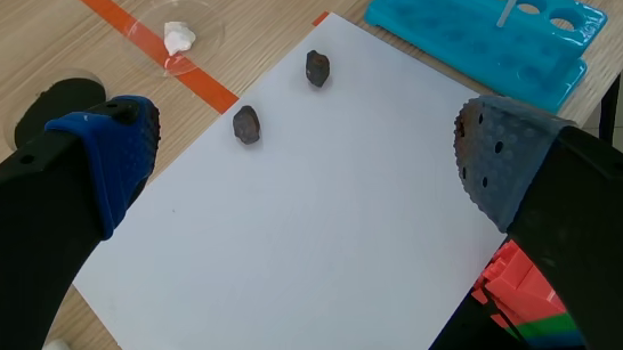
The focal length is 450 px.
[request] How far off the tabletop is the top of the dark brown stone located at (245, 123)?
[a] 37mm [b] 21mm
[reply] b
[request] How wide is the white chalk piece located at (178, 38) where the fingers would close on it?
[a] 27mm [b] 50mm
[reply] a
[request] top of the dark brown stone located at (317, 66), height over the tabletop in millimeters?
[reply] 23mm
